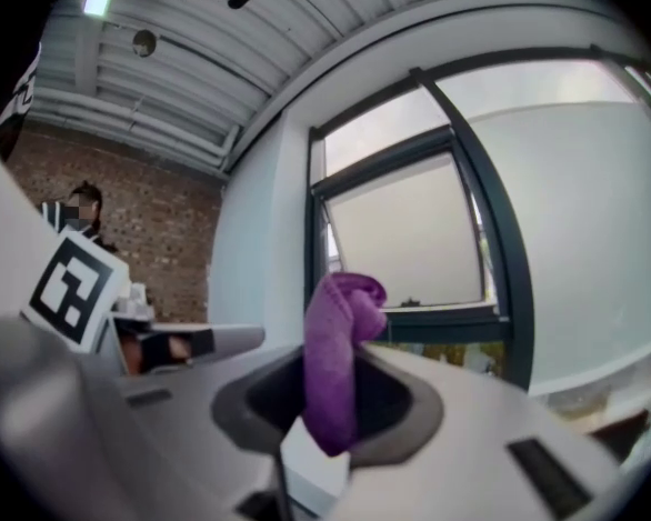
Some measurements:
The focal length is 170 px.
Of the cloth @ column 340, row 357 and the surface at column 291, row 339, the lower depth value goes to the cloth @ column 340, row 357.
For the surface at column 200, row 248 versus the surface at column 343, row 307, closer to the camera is the surface at column 343, row 307.
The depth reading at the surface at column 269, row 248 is 74 cm.
